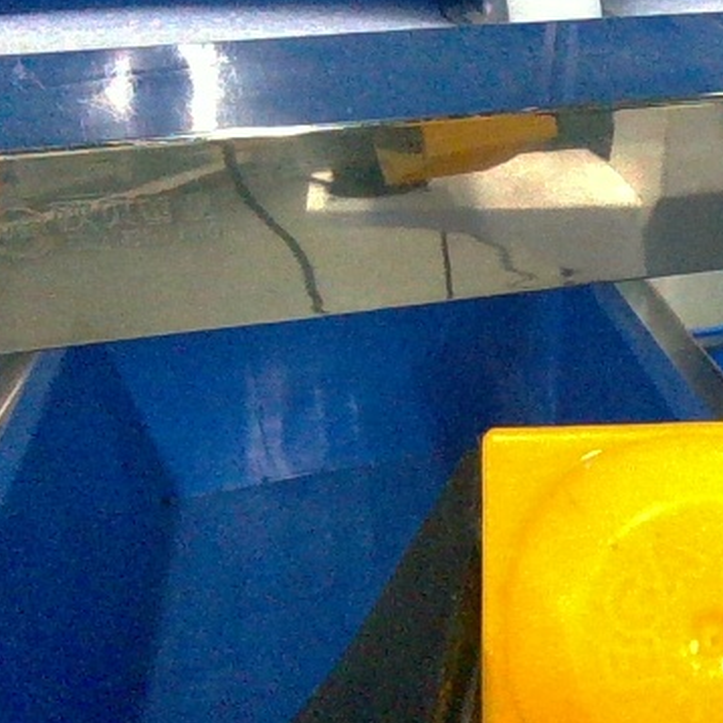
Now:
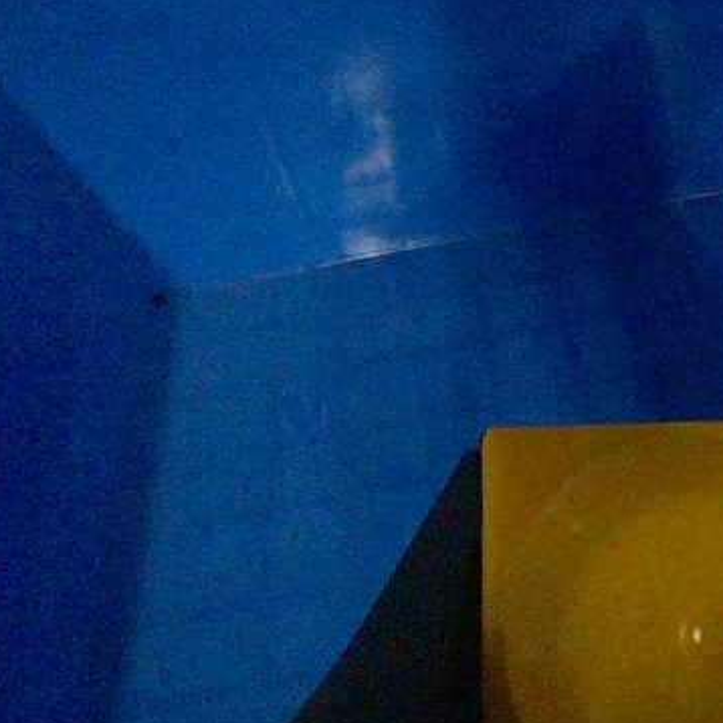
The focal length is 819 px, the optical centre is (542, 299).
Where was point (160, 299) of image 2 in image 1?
[168, 502]
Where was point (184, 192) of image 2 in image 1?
[197, 432]
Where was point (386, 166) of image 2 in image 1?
[319, 418]
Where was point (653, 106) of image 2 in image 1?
[474, 382]
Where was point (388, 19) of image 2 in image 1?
[328, 336]
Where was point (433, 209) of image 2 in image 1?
[345, 444]
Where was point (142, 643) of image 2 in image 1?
[155, 693]
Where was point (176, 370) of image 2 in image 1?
[176, 544]
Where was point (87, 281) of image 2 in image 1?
[136, 482]
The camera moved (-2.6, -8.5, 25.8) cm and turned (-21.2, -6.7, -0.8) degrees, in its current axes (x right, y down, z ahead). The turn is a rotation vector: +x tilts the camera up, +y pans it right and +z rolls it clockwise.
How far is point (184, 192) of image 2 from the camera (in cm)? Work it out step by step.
Match in image 1: (197, 432)
Lens distortion: small
With the camera's turn undone = (197, 432) rotated by (21.2, 6.7, 0.8) degrees = (303, 122)
Disparity in x = 303 - 184 = 119 px
Pixels from centre = 303 - 542 = -239 px
Depth = (focal length * move right - pixels from centre * move ahead) / disparity = (819 * (-2.6) - (-239) * 25.8) / 119 = (-2129.4 - (-6166.2)) / 119 = 4036.8 / 119 = 33.9 cm
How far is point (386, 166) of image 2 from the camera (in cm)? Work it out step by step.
Match in image 1: (319, 418)
Lens distortion: small
With the camera's turn undone = (319, 418) rotated by (21.2, 6.7, 0.8) degrees = (418, 109)
Disparity in y = 109 - 166 = -57 px
Pixels from centre = 109 - 299 = -190 px
Depth = (focal length * move down - pixels from centre * move ahead) / disparity = (819 * (-8.5) - (-190) * 25.8) / (-57) = (-6961.5 - (-4902)) / (-57) = -2059.5 / (-57) = 36.1 cm
